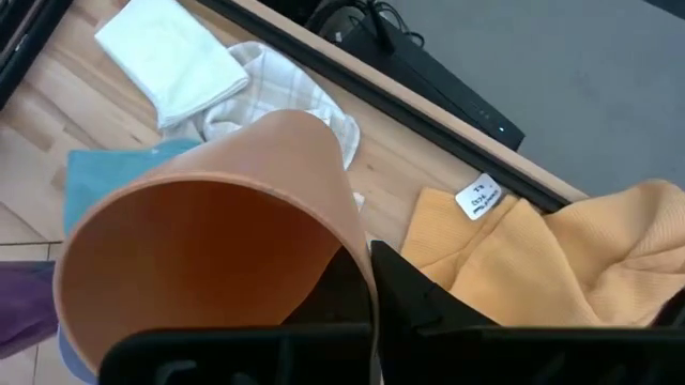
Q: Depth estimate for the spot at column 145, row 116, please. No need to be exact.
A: 47 centimeters
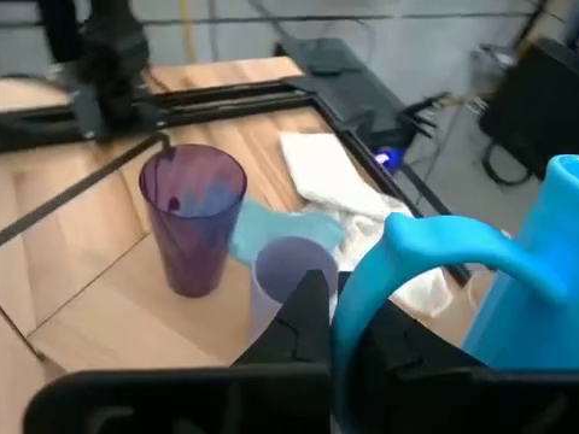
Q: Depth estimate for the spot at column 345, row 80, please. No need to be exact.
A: 124 centimeters
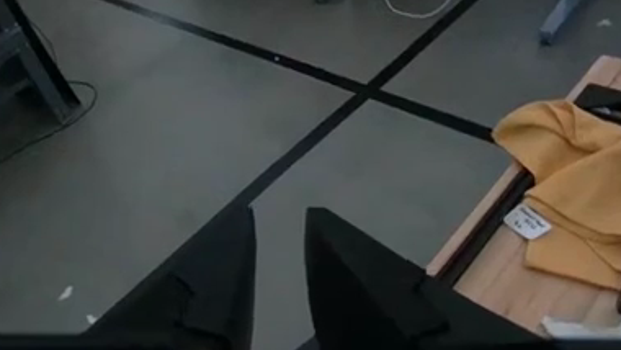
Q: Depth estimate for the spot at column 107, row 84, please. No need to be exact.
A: 284 centimeters
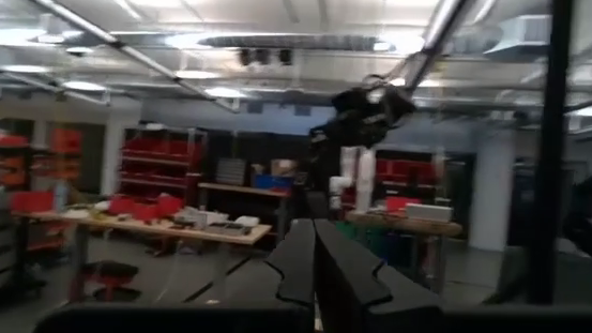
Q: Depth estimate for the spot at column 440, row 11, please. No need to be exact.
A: 319 centimeters
